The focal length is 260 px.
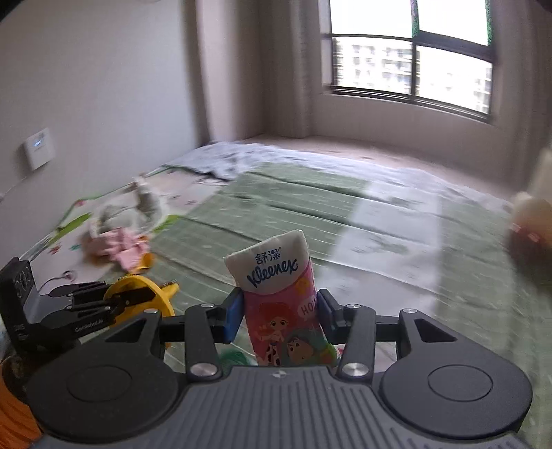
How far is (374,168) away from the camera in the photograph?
111.3 centimetres

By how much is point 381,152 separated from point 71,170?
1.896 meters

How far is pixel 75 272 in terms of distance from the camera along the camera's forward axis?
0.636 metres

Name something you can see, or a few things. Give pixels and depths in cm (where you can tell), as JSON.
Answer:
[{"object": "pink Kleenex tissue pack", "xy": [279, 287], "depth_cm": 11.8}, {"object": "grey plush toy", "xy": [145, 204], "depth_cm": 86.4}, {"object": "window", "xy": [411, 62]}, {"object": "orange spoon", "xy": [147, 261], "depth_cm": 65.3}, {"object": "pink cloth", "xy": [117, 249], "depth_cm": 68.6}]

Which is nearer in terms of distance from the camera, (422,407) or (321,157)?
(422,407)

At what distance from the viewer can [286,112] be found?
6.572 feet

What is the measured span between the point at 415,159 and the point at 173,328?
1796 mm

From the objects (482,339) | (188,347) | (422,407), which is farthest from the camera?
(482,339)

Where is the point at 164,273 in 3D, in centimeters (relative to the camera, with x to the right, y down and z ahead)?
(-31.0, 10.2, 63.5)

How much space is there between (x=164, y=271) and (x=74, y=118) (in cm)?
104.6

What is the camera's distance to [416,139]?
1671 millimetres

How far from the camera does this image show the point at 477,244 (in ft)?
2.103

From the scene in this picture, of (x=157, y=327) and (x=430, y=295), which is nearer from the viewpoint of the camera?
(x=157, y=327)

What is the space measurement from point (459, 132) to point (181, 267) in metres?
1.974

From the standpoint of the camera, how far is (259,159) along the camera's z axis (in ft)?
4.154

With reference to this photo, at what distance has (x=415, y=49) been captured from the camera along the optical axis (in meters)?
1.346

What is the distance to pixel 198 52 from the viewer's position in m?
1.343

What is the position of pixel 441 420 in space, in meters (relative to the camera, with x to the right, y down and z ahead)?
(0.034, 0.039, 0.035)
